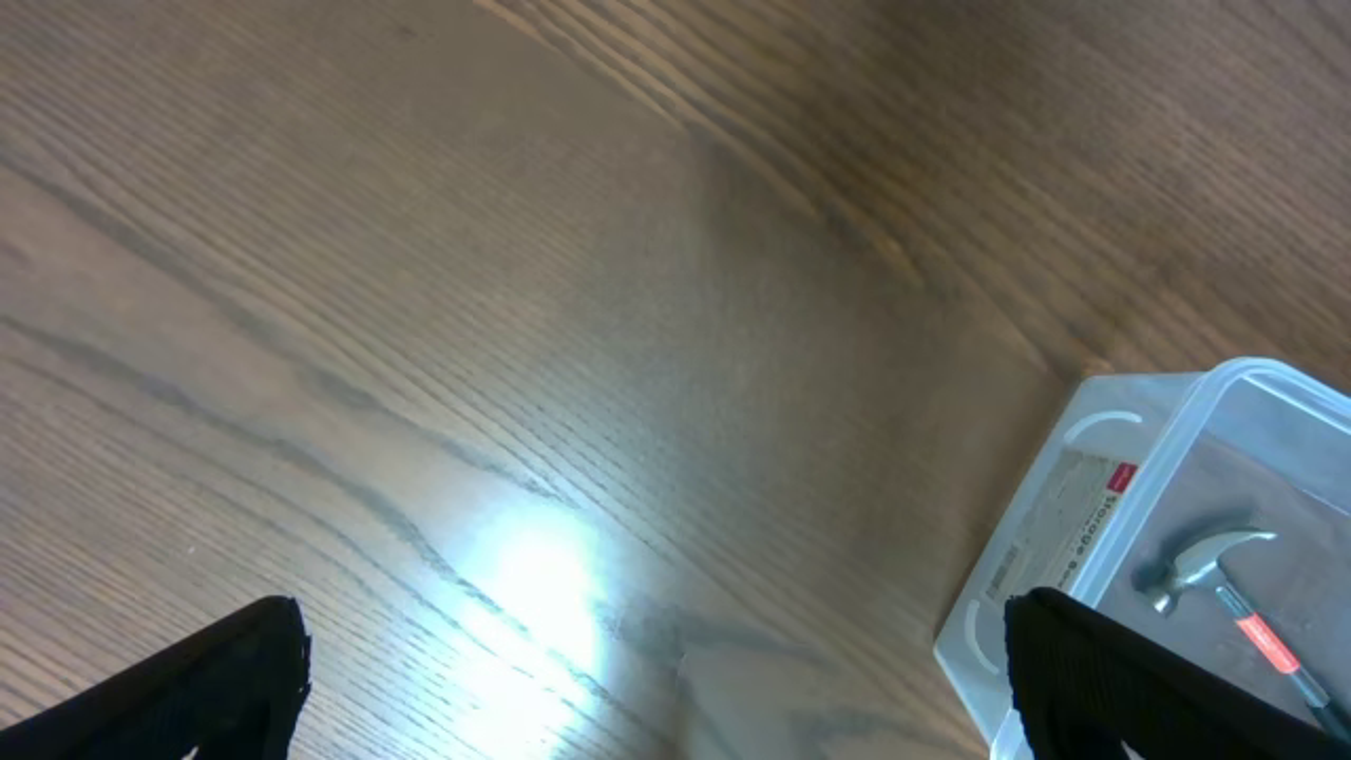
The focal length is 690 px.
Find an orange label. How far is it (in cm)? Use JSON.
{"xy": [1263, 640], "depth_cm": 33.5}
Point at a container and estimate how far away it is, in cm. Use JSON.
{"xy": [1212, 478], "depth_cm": 33.7}
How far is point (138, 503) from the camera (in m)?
0.339
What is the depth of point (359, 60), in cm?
32.9
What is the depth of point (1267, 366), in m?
0.237
